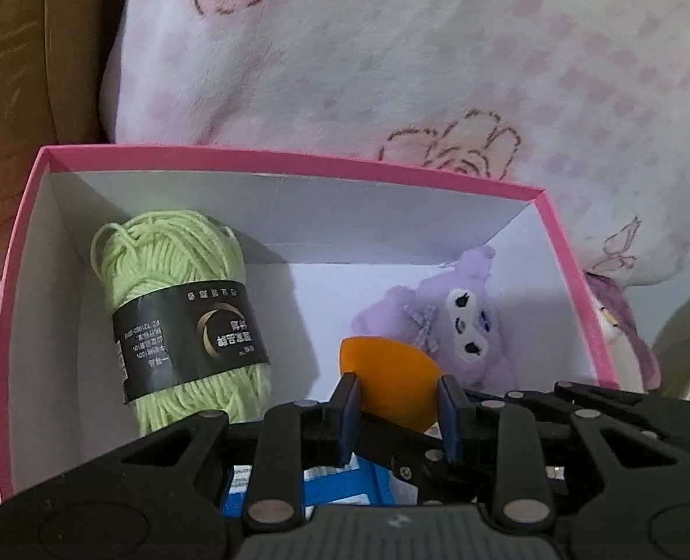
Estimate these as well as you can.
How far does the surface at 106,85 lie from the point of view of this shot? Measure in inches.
Approximately 7.6 inches.
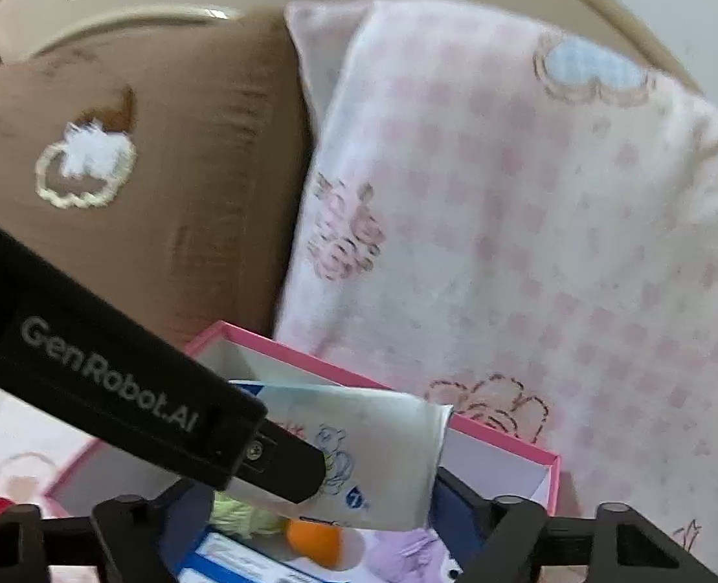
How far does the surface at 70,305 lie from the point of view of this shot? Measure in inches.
Approximately 2.4 inches.
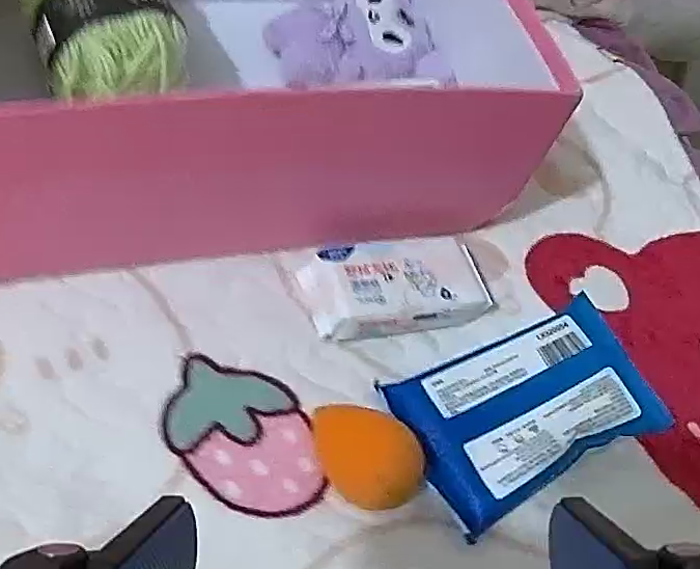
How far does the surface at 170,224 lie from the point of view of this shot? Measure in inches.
Approximately 13.6 inches.
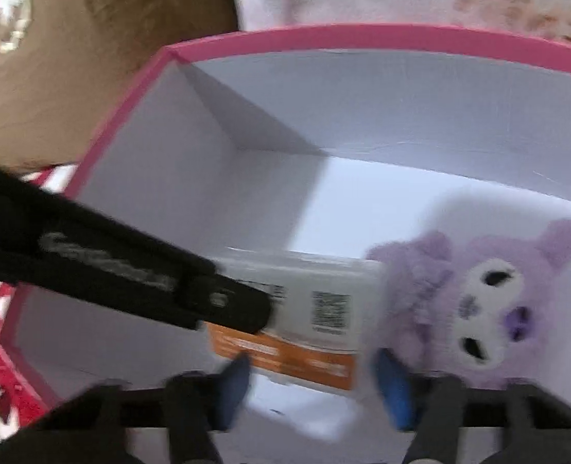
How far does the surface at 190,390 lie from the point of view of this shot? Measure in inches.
Approximately 3.4 inches.
